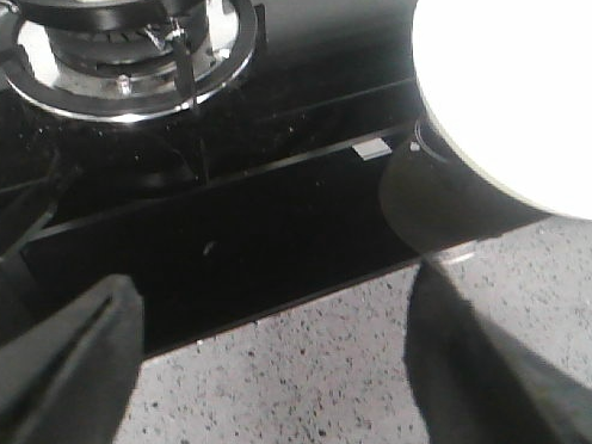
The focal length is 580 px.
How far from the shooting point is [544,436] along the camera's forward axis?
0.242 ft

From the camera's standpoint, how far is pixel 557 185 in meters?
0.276

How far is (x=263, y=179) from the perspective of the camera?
33.9 cm

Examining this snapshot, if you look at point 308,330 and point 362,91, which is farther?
point 362,91

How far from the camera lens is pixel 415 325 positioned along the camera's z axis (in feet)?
0.387

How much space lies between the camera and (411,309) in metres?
0.122

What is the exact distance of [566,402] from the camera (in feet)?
0.245

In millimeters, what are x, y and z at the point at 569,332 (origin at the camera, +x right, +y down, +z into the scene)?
(132, 53, 291)

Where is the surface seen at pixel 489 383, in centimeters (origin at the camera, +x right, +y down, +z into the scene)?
(2.8, 2.3, 8.8)

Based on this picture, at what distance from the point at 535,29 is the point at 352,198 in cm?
14.2

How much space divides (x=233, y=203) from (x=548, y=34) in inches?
8.01

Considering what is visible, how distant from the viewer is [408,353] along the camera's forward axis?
12.0 centimetres

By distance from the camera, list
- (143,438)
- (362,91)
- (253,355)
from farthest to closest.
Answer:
(362,91) > (253,355) > (143,438)

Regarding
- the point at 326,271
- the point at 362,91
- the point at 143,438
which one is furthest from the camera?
the point at 362,91

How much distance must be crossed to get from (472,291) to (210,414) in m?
0.142

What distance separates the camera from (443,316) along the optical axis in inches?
4.17

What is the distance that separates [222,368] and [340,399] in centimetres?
5.6

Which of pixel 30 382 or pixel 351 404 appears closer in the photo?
pixel 30 382

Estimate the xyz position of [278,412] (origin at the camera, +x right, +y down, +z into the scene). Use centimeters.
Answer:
(-0.8, 8.4, 26.5)

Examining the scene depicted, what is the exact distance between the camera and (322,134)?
0.361 m

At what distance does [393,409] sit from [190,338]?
0.098 m

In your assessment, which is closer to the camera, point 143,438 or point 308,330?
point 143,438

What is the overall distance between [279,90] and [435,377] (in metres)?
0.304
